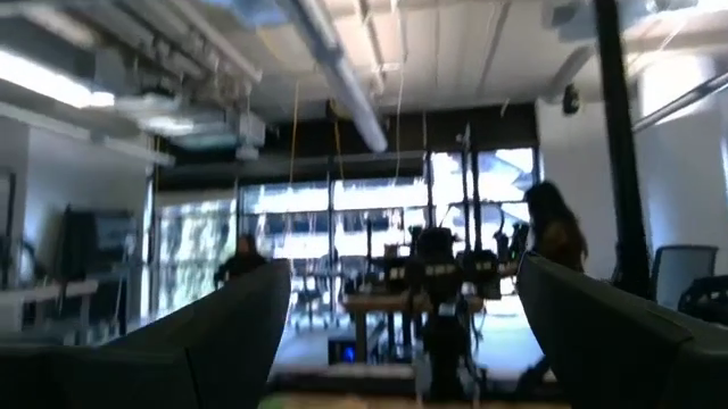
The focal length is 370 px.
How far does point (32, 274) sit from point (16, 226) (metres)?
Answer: 0.481 metres
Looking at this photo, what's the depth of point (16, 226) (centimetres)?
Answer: 346.0 centimetres
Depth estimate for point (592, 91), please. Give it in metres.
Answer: 4.703 metres
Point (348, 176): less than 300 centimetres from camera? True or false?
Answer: false
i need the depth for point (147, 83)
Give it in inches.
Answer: 152.4 inches
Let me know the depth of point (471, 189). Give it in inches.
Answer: 186.9 inches
